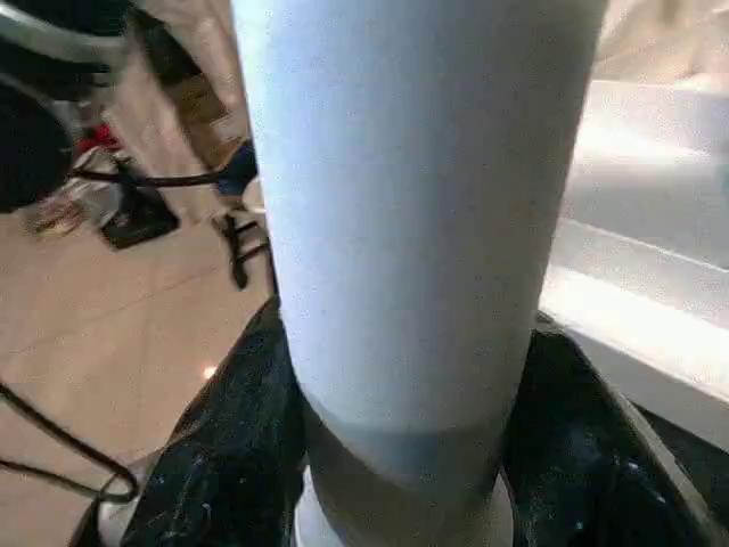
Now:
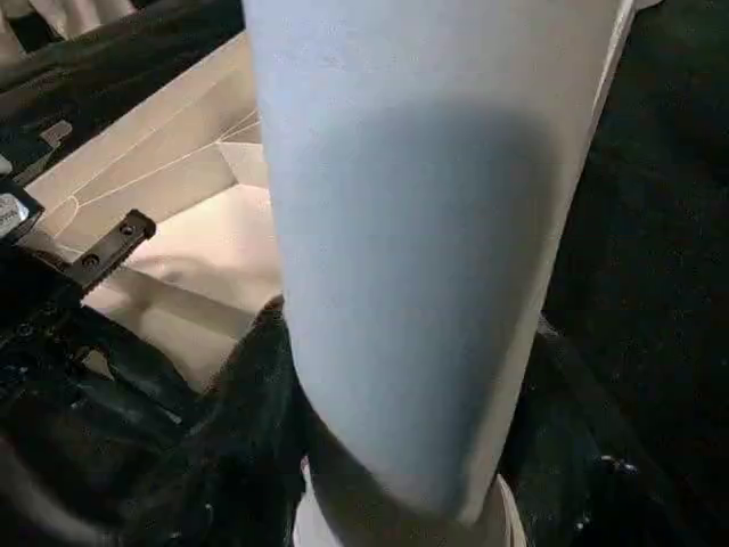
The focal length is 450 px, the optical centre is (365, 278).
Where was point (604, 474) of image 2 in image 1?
on the gripper
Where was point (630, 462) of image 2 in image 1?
on the gripper
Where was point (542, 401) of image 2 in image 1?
on the gripper
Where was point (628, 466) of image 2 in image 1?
on the gripper
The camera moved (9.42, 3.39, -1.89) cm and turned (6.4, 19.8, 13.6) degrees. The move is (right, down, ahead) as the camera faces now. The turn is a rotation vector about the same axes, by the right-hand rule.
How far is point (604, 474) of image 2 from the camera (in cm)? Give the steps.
Same point in image 1: it moves with the camera, so can't triangulate
Depth by eye ≈ 5.6 cm
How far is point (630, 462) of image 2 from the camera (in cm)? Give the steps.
Same point in image 1: it moves with the camera, so can't triangulate
Depth by eye ≈ 5.5 cm
